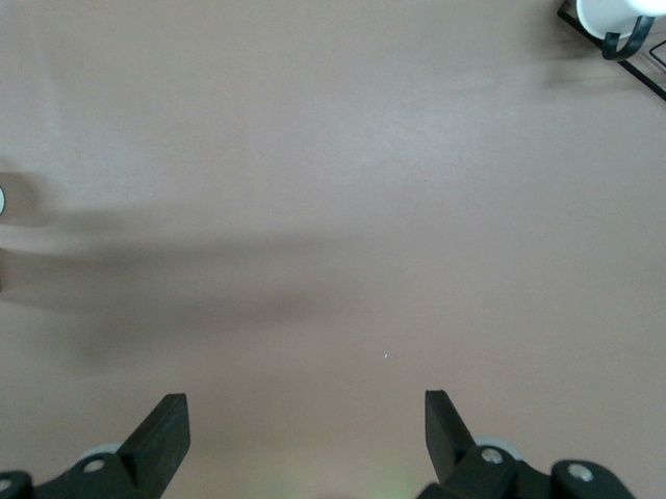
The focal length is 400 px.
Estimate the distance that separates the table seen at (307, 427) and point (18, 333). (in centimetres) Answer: 49.5 cm.
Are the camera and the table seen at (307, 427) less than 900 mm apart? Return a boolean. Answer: True
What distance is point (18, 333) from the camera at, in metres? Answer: 0.646 m.
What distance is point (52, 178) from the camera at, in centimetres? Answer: 60.3 cm.
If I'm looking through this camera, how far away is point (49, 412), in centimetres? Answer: 67.1 cm.
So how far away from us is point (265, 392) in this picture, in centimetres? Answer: 65.8 cm.
